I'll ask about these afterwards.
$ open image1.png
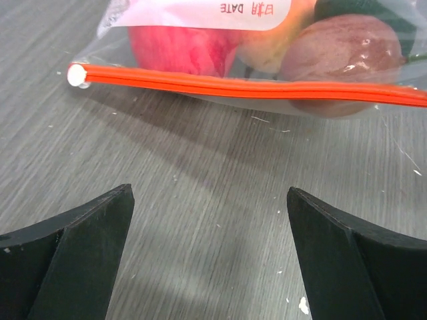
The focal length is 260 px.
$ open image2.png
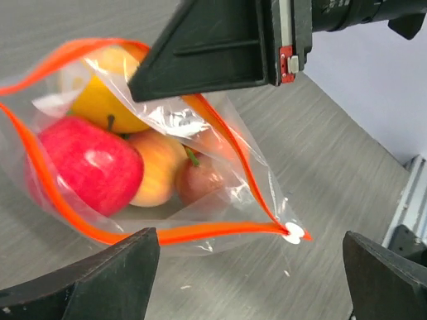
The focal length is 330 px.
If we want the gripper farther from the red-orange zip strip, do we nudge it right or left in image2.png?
right

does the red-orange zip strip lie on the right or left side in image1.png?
left

